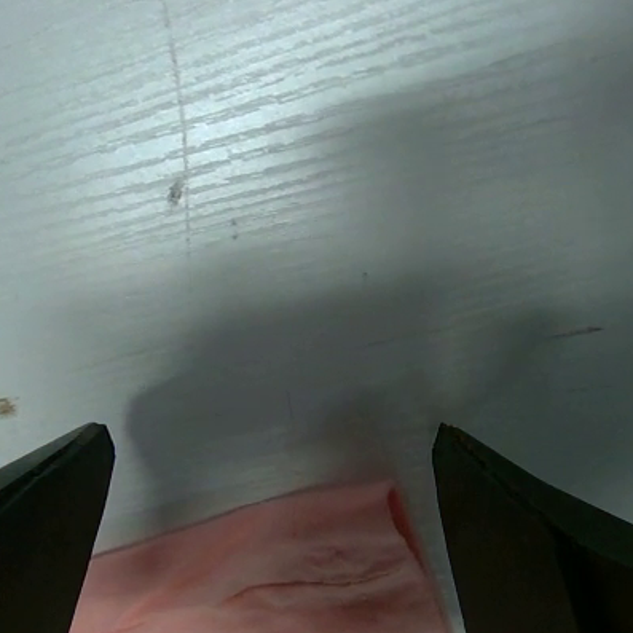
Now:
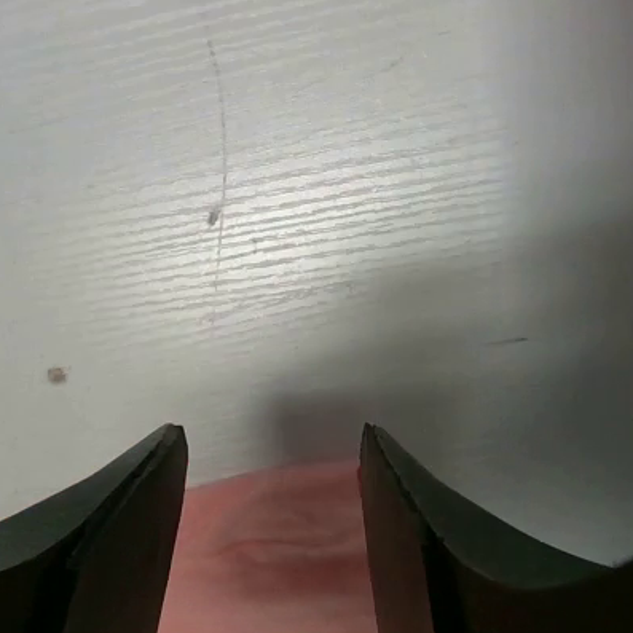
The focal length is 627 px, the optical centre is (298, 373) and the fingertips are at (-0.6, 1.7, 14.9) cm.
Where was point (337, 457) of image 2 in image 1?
[364, 481]
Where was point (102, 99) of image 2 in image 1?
[1, 35]
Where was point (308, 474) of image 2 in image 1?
[329, 502]
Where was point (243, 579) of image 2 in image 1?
[255, 622]
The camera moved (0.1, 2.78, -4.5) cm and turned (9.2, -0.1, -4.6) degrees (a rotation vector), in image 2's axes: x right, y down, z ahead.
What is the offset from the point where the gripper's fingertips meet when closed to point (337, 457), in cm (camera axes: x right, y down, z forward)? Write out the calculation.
Same point in image 1: (364, 481)
Lens distortion: small
With the camera's turn undone = (364, 481) rotated by (-9.2, 0.1, 4.6) degrees = (355, 594)
Shift in y = 594 - 457 = 137 px
Pixels from centre = 594 - 373 = 221 px
Depth = (focal length × move down - pixels from centre × move ahead) / shift = (627 × 2.78 - 221 × (-4.5)) / 137 = (1743.06 - (-994.5)) / 137 = 2737.56 / 137 = 20.0 cm
Right of the camera = (x - centre x) × depth / focal length = (337 - 298) × 20.0 / 627 = 1.2 cm
Down from the camera = (y - centre y) × depth / focal length = (457 - 373) × 20.0 / 627 = 2.7 cm
Offset = (right, down, depth) - fingertips = (1.2, 2.7, 20.0) - (-0.6, 1.7, 14.9) = (1.8, 1.0, 5.1) cm
Between the fingers? no
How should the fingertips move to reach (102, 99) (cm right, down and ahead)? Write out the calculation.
Same point in image 1: (1, 35)
Lens distortion: small
With the camera's turn undone = (1, 35) rotated by (-9.2, 0.1, 4.6) degrees = (46, 135)
Shift in x = 46 - 102 = -56 px
Pixels from centre = 46 - 298 = -252 px
Depth = (focal length × move right - pixels from centre × move ahead) / shift = (627 × 0.1 - (-252) × (-4.5)) / (-56) = (62.7 - 1134) / (-56) = -1071.3 / (-56) = 19.1 cm
Right of the camera = (x - centre x) × depth / focal length = (102 - 298) × 19.1 / 627 = -6.0 cm
Down from the camera = (y - centre y) × depth / focal length = (99 - 373) × 19.1 / 627 = -8.3 cm
Offset = (right, down, depth) - fingertips = (-6.0, -8.3, 19.1) - (-0.6, 1.7, 14.9) = (-5.4, -10.0, 4.2) cm
Between the fingers? no
